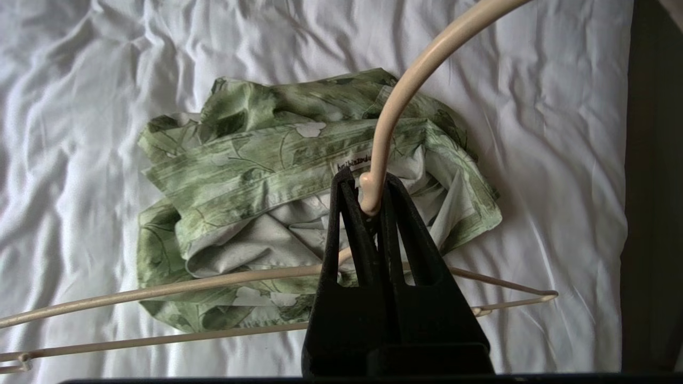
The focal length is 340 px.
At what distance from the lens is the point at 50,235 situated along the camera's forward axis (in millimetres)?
364

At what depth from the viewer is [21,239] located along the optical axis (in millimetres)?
360

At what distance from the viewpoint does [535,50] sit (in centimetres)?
43.7

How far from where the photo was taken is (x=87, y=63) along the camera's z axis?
37.6 cm

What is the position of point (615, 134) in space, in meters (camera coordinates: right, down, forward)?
(0.362, -0.078, 0.448)

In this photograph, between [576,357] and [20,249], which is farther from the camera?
[576,357]

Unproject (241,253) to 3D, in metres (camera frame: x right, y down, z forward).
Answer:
(-0.100, 0.060, 0.343)

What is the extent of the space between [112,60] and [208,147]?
0.168 metres

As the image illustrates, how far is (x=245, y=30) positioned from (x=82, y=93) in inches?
7.51

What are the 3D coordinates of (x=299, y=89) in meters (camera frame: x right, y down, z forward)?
(-0.044, -0.106, 0.352)

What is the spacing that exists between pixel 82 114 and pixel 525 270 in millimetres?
536

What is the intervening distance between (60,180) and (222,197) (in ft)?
0.622

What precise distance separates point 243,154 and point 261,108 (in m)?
0.050

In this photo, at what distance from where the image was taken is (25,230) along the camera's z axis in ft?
1.184

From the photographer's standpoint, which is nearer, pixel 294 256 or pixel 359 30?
pixel 294 256

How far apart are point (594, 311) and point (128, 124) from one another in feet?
1.942

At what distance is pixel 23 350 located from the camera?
35.3 centimetres

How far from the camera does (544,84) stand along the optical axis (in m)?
0.437

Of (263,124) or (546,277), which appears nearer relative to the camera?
(263,124)

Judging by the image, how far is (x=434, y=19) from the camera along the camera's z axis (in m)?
0.422

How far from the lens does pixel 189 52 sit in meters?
0.391
